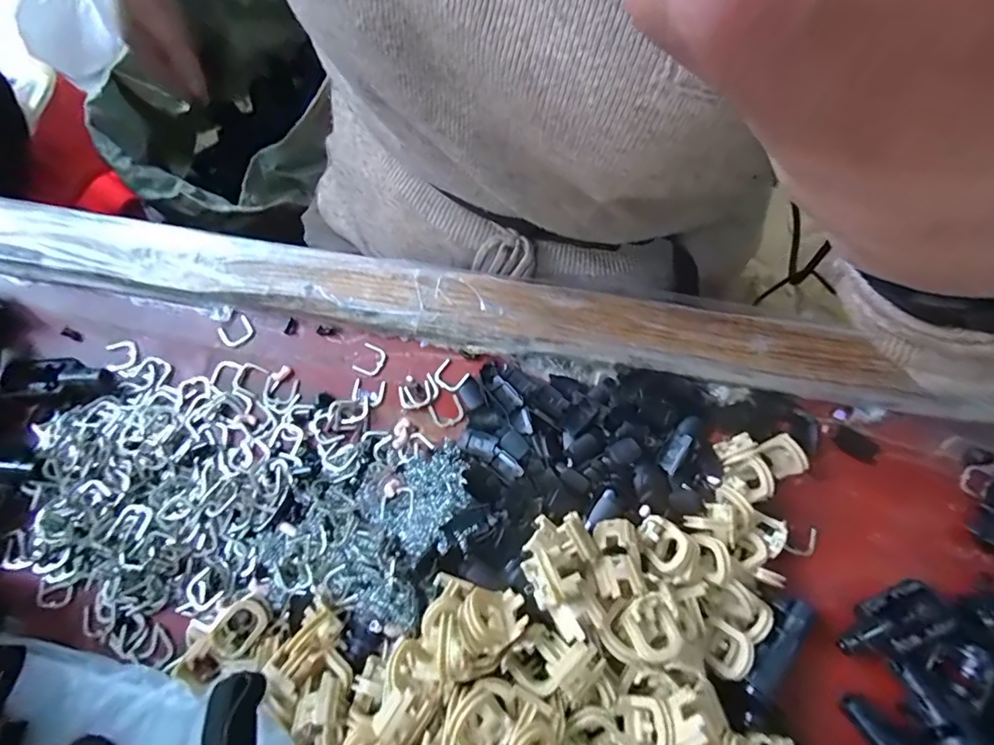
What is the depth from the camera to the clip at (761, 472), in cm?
26.4
